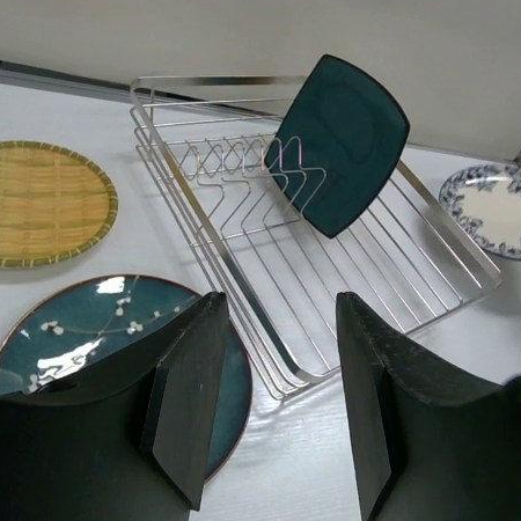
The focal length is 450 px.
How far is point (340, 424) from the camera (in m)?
0.46
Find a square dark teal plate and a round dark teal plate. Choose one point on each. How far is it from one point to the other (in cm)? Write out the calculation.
Square dark teal plate: pixel (339, 142), depth ≈ 54.4 cm
Round dark teal plate: pixel (73, 331), depth ≈ 40.9 cm
Difference in the image plane ≈ 32.5 cm
Depth difference = 54.4 - 40.9 = 13.5 cm
Straight-line distance = √(difference in the image plane² + depth difference²) = √(32.5² + 13.5²) = 35.2 cm
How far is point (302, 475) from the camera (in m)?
0.42
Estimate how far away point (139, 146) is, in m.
0.61
